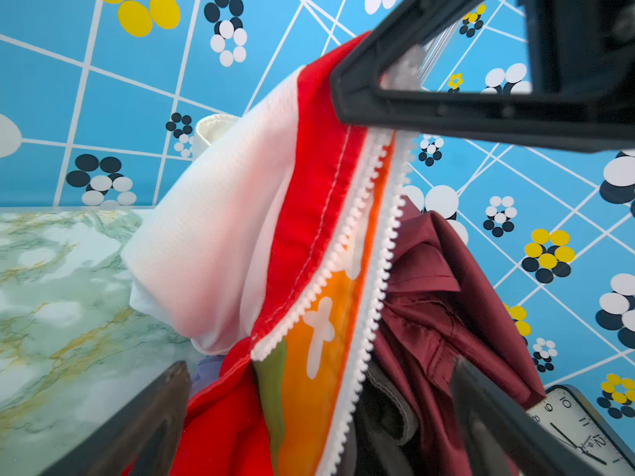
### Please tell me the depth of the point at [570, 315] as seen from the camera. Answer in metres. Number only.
0.496

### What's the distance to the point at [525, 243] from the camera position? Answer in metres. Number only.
0.532

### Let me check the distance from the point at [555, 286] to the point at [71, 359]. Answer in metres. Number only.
0.720

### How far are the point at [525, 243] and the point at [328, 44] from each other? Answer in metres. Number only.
0.524

